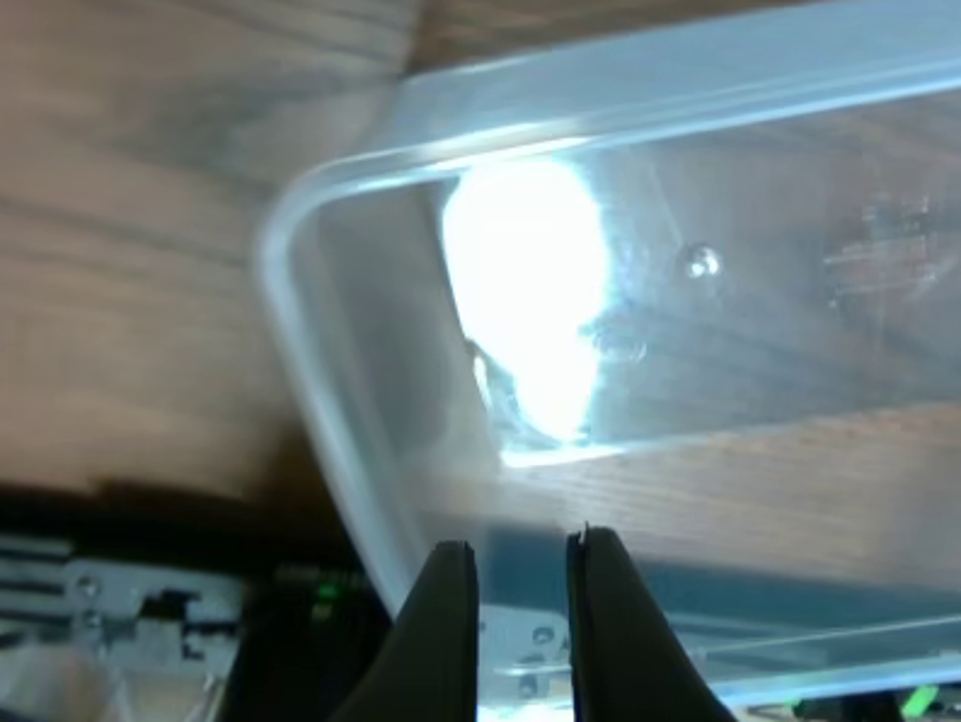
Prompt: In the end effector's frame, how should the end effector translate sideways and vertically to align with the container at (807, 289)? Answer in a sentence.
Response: In the gripper's frame, pointing the fingers straight at the container at (807, 289) calls for a shift of 87 millimeters to the right and 49 millimeters down.

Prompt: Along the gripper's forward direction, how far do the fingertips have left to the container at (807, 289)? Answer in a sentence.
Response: Projected onto the approach axis, the distance from the fingertips to the container at (807, 289) comes to 177 millimeters.

